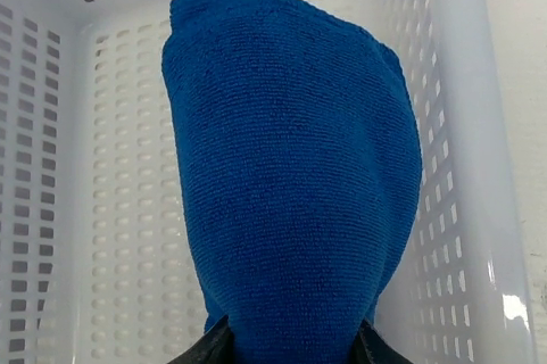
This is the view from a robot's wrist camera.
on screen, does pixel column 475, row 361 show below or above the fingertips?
Pixel column 475, row 361 appears below the fingertips in the photo.
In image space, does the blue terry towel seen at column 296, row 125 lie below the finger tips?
No.
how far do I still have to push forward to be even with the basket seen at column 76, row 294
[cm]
Around 7.8 cm to go.
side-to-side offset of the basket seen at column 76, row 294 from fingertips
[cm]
Roughly 14.2 cm to the left for the basket seen at column 76, row 294.
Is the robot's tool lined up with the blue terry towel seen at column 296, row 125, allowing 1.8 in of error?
no
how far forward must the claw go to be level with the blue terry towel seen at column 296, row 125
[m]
About 0.014 m along the axis.
